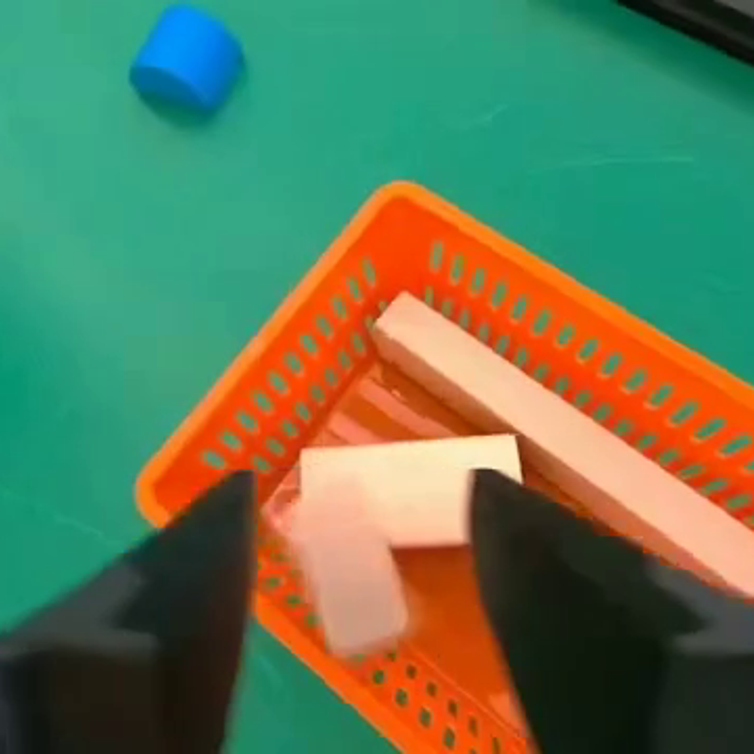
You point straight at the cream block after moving 1.5 centimetres right and 3.9 centimetres down.
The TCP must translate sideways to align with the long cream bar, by 6.1 centimetres right.
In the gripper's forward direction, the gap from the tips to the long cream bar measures 6.4 centimetres.
